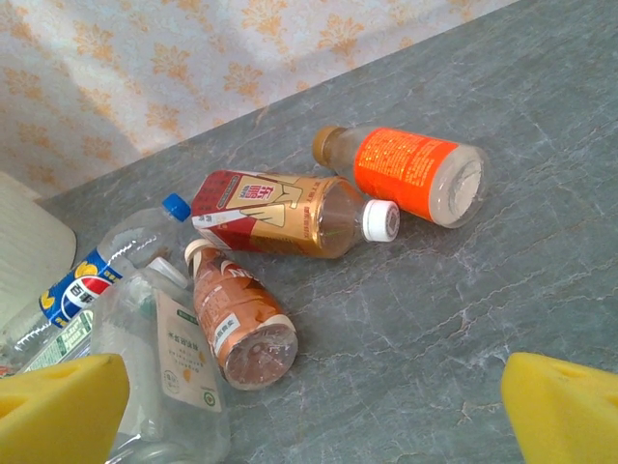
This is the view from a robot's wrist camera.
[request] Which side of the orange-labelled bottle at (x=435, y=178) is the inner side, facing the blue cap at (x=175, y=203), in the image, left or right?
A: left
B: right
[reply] A
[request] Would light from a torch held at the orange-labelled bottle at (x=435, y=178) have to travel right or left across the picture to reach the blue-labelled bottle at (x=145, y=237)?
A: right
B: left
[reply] B
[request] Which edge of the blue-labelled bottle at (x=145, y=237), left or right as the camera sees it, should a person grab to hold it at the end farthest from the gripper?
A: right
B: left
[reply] B
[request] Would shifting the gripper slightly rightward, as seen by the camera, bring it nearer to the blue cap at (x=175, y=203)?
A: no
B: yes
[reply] A
